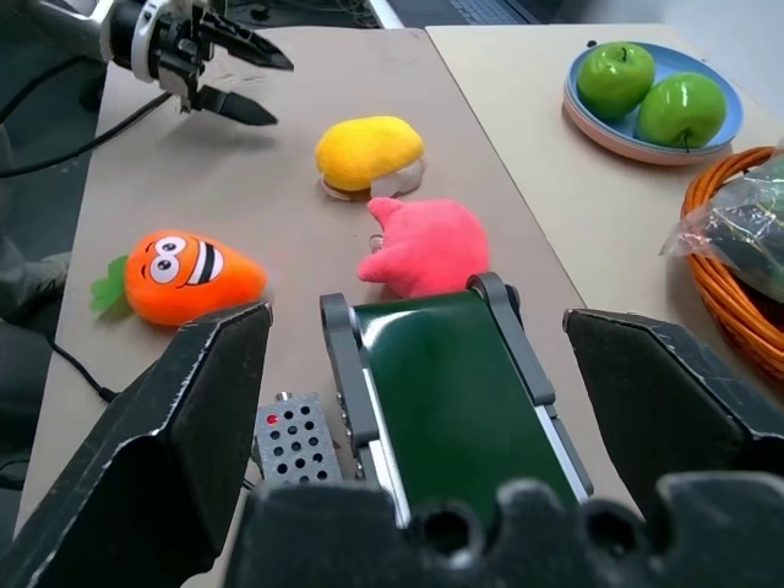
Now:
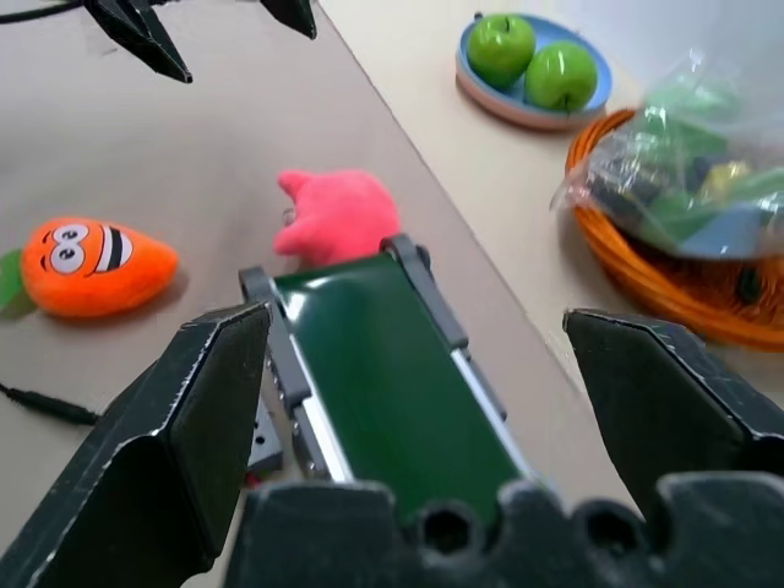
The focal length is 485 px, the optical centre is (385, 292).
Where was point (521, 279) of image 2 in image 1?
hidden
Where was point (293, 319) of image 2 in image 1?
[369, 351]
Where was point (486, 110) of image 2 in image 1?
[594, 144]
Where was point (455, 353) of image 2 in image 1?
[538, 408]
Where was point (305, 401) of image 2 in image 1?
[372, 442]
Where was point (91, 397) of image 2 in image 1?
hidden
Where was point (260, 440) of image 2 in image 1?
[323, 473]
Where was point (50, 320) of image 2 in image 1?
[144, 326]
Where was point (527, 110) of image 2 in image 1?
[639, 145]
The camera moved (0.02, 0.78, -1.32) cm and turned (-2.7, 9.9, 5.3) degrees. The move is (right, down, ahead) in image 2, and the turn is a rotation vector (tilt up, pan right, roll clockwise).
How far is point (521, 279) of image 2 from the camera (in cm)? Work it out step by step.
In image 1: hidden, so can't triangulate
Estimated depth ≈ 40.4 cm
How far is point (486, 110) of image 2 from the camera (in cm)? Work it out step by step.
In image 1: (594, 144)
Lens distortion: small
With the camera's turn undone = (594, 144) rotated by (2.7, -9.9, -5.3) degrees = (489, 113)
Disparity in x = 489 - 486 = 3 px, too small to triangulate
Estimated depth ≈ 55.1 cm
